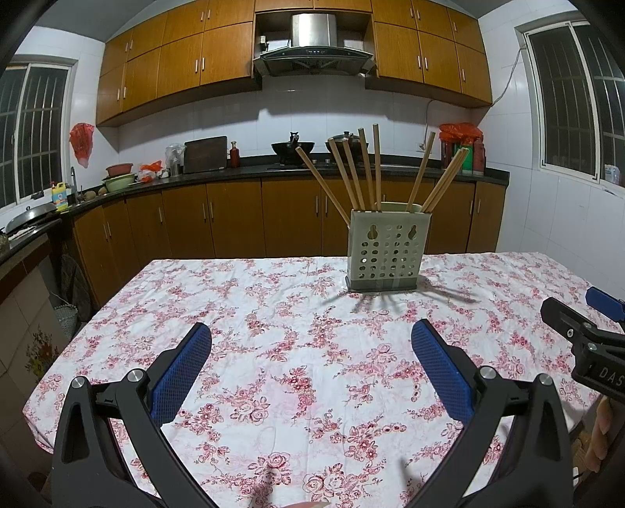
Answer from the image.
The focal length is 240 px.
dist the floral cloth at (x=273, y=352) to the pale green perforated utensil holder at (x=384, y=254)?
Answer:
around 231 mm
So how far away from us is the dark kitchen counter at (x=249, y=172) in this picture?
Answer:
around 1492 mm
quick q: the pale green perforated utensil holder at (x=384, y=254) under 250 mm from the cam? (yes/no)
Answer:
no
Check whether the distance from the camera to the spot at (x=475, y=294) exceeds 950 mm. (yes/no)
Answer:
no
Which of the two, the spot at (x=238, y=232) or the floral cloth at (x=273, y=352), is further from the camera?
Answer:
the spot at (x=238, y=232)
